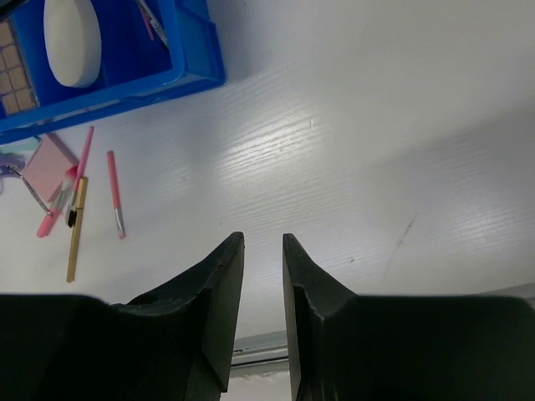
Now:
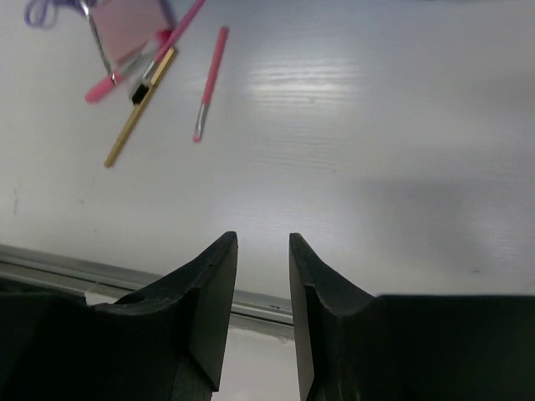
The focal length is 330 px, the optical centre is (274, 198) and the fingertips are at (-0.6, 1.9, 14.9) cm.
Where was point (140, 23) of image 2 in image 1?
[54, 169]
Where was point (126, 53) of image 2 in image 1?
[52, 193]
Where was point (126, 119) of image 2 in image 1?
[70, 240]
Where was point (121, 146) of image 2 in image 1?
[74, 262]
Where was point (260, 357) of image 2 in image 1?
out of view
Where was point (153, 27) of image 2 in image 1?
[63, 169]
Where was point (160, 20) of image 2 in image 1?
[67, 162]
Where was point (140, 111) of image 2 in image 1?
[78, 231]
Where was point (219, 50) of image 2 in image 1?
[112, 168]
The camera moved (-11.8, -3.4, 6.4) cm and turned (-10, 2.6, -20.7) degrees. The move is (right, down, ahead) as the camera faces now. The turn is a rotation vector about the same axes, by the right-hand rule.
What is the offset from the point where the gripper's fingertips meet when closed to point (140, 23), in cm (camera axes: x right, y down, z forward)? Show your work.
Match in image 1: (54, 169)
Lens distortion: small
With the camera's turn undone = (54, 169) rotated by (10, -2.6, 20.7) degrees = (57, 22)
Disparity in x = 57 - 140 = -83 px
Pixels from centre = 57 - 274 = -217 px
Depth = (focal length * move right - pixels from centre * move ahead) / disparity = (330 * (-11.8) - (-217) * 6.4) / (-83) = (-3894 - (-1388.8)) / (-83) = -2505.2 / (-83) = 30.2 cm
Right of the camera ≈ -12.4 cm
Down from the camera ≈ -16.3 cm
Offset = (right, down, depth) - fingertips = (-12.4, -16.3, 30.2) - (-0.6, 1.9, 14.9) = (-11.8, -18.2, 15.3) cm
Would the fingertips close on that exact spot? no
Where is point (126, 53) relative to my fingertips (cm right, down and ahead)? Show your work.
Match in image 1: (52, 193)
Lens distortion: small
With the camera's turn undone = (52, 193) rotated by (10, -2.6, 20.7) degrees = (48, 47)
Disparity in x = 48 - 126 = -78 px
Pixels from centre = 48 - 274 = -226 px
Depth = (focal length * move right - pixels from centre * move ahead) / disparity = (330 * (-11.8) - (-226) * 6.4) / (-78) = (-3894 - (-1446.4)) / (-78) = -2447.6 / (-78) = 31.4 cm
Right of the camera ≈ -14.3 cm
Down from the camera ≈ -14.0 cm
Offset = (right, down, depth) - fingertips = (-14.3, -14.0, 31.4) - (-0.6, 1.9, 14.9) = (-13.7, -15.9, 16.5) cm
Would the fingertips close on that exact spot? no
